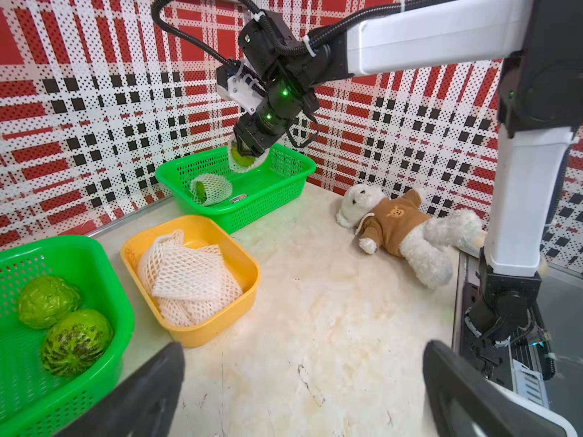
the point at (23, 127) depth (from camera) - 45.0 cm
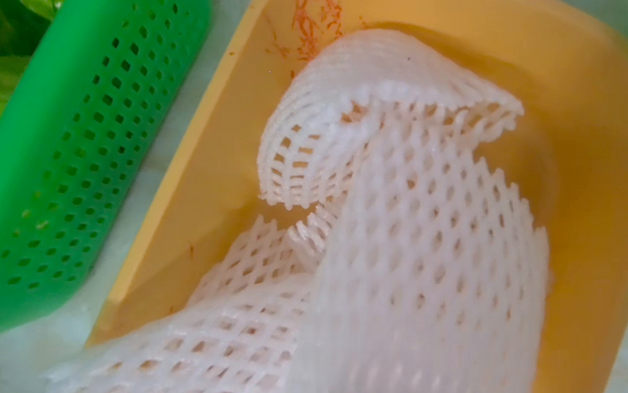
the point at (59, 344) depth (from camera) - 20.7 cm
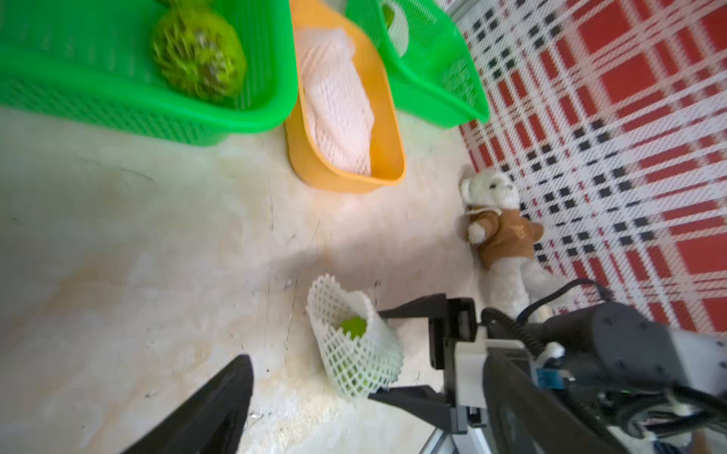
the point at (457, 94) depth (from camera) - 66.2 cm
